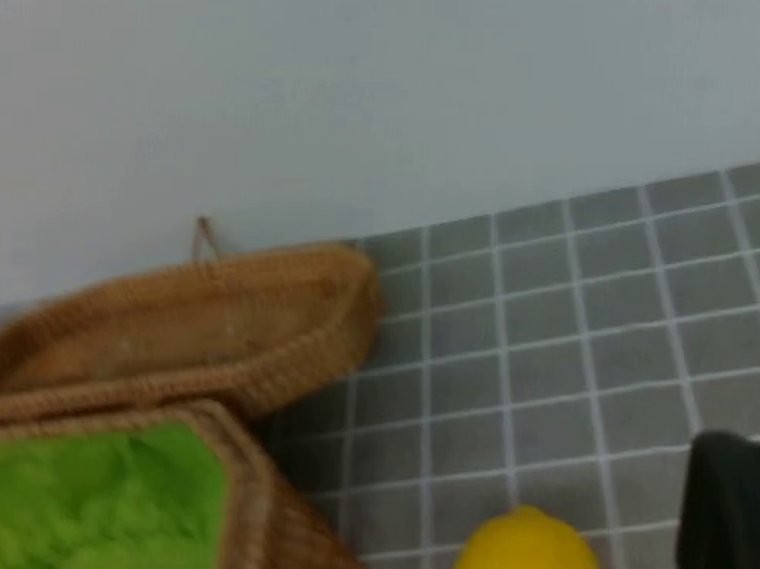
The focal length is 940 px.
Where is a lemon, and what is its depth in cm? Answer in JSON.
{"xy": [527, 562], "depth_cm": 40.8}
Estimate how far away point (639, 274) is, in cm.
57.2
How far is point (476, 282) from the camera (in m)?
0.61
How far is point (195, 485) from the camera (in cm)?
49.8
